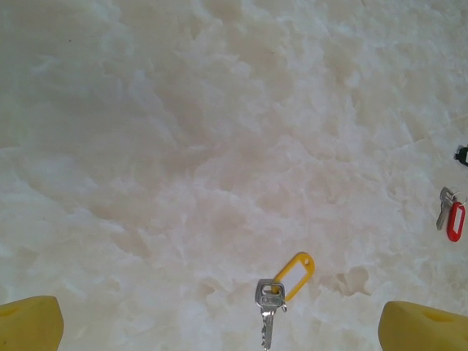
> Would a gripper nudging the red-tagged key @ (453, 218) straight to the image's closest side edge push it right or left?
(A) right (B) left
A
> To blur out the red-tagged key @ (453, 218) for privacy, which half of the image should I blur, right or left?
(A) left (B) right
B
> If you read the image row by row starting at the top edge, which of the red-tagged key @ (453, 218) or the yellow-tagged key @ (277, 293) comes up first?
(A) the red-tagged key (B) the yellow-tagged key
A
